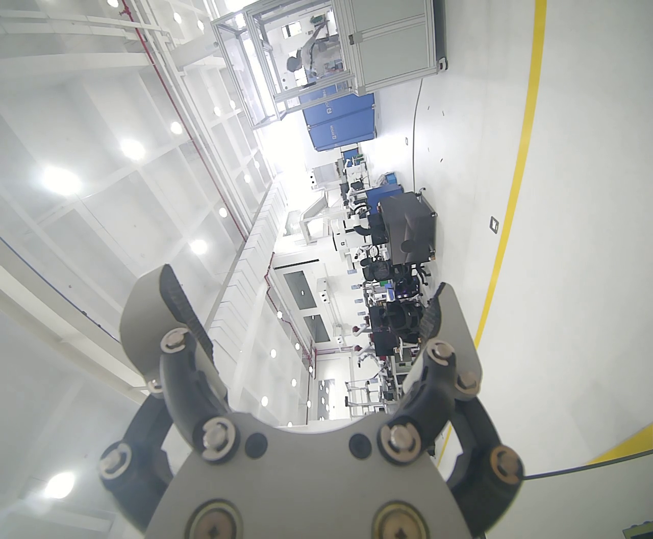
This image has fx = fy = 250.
Determine the distance from the point at (536, 309) to the point at (544, 135). Answer in m. Number only.
0.90
Is the point at (563, 305) less than 2 m from the camera?
Yes
Does the point at (511, 21) lie beyond 2.1 m of the camera?
No
How far away does the point at (488, 59) sit from the point where this was shot? Answer in m. Number only.
1.30
